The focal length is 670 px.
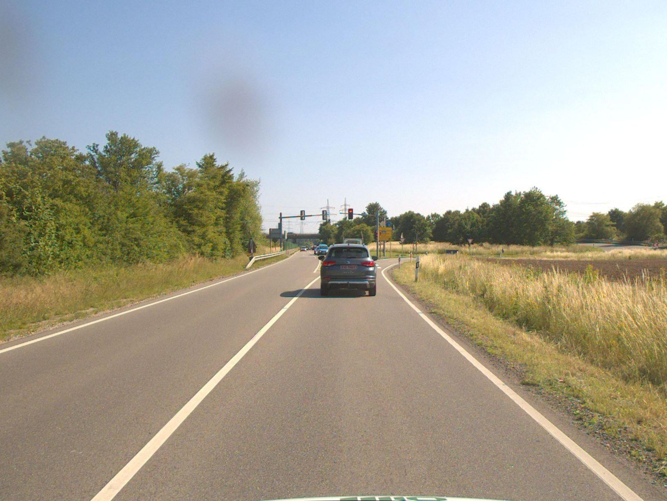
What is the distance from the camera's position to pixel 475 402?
22.2 ft

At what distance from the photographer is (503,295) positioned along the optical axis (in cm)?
1752

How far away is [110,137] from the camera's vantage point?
4166cm

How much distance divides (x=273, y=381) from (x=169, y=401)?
140cm

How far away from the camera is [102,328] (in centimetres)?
1248

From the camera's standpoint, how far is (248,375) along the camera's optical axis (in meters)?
8.07

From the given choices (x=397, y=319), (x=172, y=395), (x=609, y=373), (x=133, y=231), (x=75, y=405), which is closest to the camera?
(x=75, y=405)

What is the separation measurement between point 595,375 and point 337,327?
5555 mm

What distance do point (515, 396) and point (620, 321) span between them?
3642 mm

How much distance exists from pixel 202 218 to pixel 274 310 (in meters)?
30.3

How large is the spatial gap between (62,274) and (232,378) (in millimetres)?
15550

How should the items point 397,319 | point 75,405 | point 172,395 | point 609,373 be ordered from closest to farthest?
point 75,405, point 172,395, point 609,373, point 397,319

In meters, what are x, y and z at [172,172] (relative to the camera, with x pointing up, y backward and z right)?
(5.02, -45.68, -10.80)

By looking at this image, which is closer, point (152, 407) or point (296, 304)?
point (152, 407)

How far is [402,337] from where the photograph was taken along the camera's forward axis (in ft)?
37.8

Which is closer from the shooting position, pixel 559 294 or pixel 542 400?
pixel 542 400

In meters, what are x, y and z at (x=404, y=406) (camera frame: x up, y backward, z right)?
(-1.45, -6.60, 0.70)

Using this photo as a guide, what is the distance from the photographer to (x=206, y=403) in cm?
667

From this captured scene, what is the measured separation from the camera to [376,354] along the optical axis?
9.63 metres

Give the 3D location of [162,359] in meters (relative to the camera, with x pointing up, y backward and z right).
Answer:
(-1.39, -9.13, -2.29)

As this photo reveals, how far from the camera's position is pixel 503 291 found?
1870 cm

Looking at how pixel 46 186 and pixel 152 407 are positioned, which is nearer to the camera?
pixel 152 407

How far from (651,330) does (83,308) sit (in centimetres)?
1304
